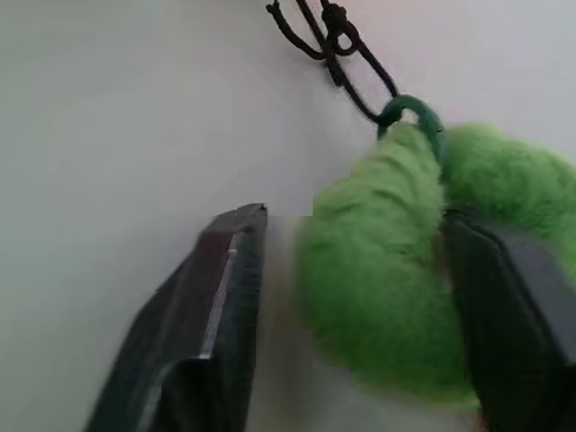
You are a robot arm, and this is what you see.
Need to know if the surface at 289,87 is further from the camera than the surface at 305,247.
[A] Yes
[B] No
A
Need to know if the surface at 401,162 is further from the camera than the surface at 243,287.
[A] No
[B] Yes
B
Depth to the surface at 398,194, please.
[A] 5.0 cm
[B] 9.2 cm
B
For the log: distance between the surface at 460,196 and the surface at 353,293?
[A] 1.9 cm
[B] 3.8 cm
[C] 7.4 cm
B
